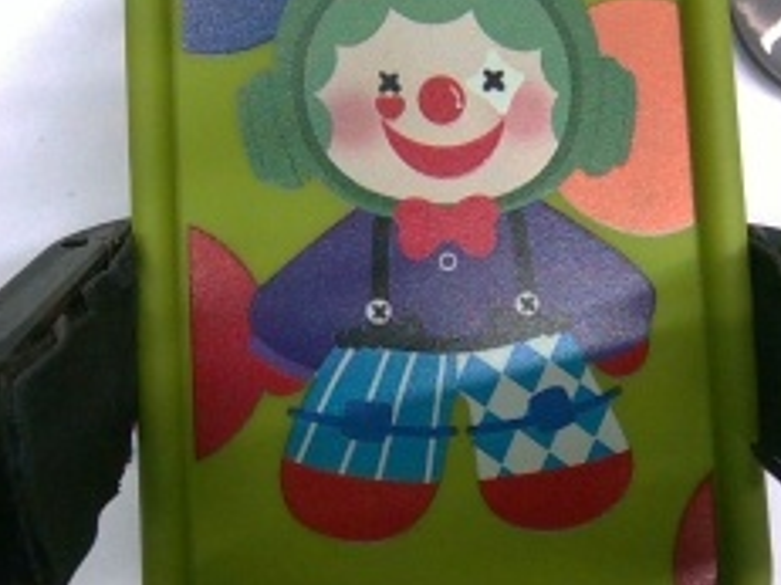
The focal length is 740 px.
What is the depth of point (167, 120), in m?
0.08
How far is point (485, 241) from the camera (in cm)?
8.3
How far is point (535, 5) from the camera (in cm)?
8.5
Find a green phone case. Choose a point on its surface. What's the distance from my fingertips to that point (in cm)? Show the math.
Where the fingertips would meet: pixel (434, 289), depth ≈ 11.4 cm
Green phone case: pixel (441, 241), depth ≈ 8.3 cm
Forward = object depth - fingertip depth = 8.3 - 11.4 = -3.1 cm
Right of the fingertips ≈ -0.2 cm
Down from the fingertips ≈ -0.7 cm
Total distance = √(forward² + right² + down²) = √((-3.1)² + (-0.2)² + (-0.7)²) = 3.2 cm
